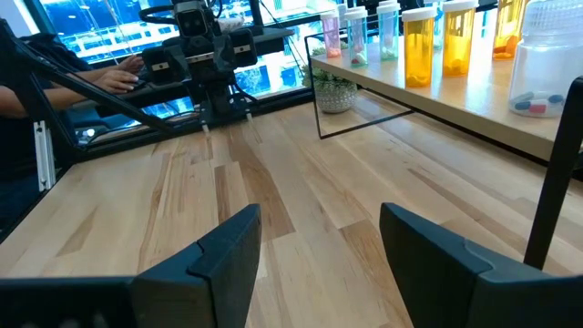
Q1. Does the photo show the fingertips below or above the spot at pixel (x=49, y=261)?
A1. Above

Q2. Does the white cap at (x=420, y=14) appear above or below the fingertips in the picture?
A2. Above

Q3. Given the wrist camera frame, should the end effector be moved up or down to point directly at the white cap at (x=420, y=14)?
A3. Up

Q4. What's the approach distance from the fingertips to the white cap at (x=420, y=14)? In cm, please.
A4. 16.0 cm

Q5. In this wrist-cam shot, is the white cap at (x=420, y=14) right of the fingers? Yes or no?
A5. Yes

